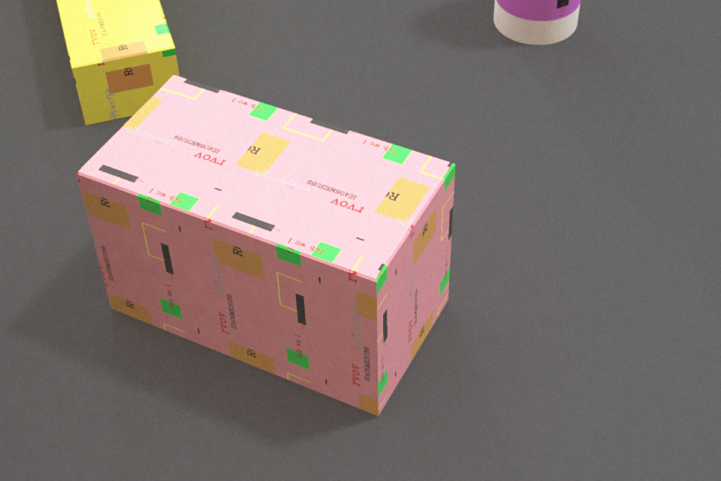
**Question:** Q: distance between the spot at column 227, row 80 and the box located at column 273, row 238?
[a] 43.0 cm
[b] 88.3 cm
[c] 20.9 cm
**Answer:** [c]

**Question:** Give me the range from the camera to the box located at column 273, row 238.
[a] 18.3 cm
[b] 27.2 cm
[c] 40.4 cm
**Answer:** [c]

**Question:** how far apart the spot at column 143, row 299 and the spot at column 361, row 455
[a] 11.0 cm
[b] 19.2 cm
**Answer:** [a]

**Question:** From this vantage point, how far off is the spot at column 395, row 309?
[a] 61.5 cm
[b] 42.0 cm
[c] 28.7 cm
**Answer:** [b]

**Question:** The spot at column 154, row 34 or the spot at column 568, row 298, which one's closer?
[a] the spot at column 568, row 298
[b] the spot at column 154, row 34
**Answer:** [a]

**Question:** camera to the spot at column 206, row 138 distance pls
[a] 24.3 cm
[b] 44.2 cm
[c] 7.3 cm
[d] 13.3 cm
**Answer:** [b]

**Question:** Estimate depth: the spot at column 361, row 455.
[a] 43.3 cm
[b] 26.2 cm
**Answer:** [a]

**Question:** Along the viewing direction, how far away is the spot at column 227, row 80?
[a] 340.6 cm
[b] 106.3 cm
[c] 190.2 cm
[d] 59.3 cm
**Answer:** [d]

